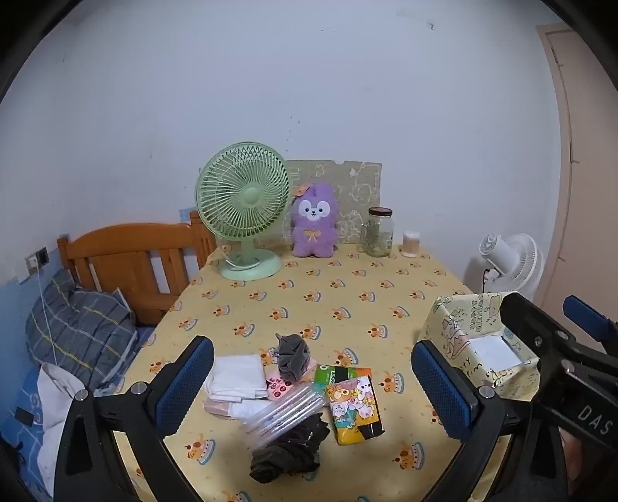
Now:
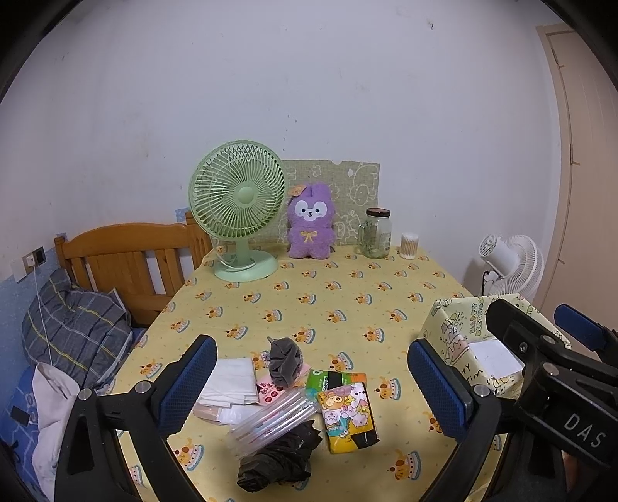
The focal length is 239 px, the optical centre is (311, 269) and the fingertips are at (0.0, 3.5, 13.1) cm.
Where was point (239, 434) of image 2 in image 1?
[250, 427]
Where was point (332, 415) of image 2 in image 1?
[339, 407]
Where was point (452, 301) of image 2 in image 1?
[452, 298]
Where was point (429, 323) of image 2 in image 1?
[431, 319]
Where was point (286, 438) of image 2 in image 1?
[296, 430]
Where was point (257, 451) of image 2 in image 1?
[268, 443]
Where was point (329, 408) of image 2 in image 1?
[336, 400]
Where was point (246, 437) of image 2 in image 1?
[257, 430]
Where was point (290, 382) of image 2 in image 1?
[298, 376]
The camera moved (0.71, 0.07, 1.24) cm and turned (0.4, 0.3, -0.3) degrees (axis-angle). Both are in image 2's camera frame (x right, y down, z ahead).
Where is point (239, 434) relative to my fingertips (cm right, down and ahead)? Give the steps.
Same point in image 1: (250, 427)
Lens distortion: too large to triangulate
Depth ≈ 19.2 cm
Right of the camera ≈ -7.3 cm
Down from the camera ≈ 16.7 cm
Offset = (right, down, depth) − fingertips = (-7.3, 16.7, 19.2) − (0.0, 3.5, 13.1) = (-7.3, 13.2, 6.1) cm
Between the fingers? no
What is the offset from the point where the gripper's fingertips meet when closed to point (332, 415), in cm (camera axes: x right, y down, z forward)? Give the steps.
Same point in image 1: (339, 407)
Lens distortion: too large to triangulate
Depth ≈ 20.7 cm
Right of the camera ≈ 2.1 cm
Down from the camera ≈ 14.6 cm
Offset = (right, down, depth) − fingertips = (2.1, 14.6, 20.7) − (0.0, 3.5, 13.1) = (2.1, 11.1, 7.6) cm
Between the fingers? no
